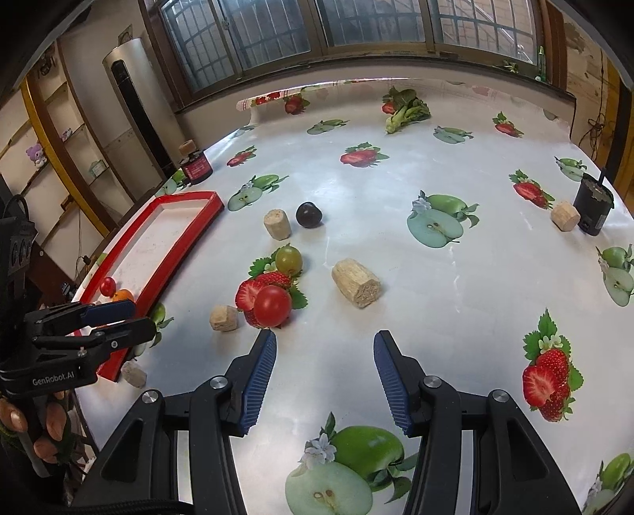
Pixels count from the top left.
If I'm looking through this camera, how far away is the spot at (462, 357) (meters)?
about 0.151 m
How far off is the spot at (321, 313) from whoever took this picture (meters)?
about 0.200 m
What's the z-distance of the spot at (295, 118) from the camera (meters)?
about 0.550 m
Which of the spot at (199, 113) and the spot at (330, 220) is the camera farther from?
the spot at (199, 113)
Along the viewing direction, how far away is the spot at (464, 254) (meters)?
about 0.202 m
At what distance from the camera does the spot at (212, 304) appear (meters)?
about 0.231 m
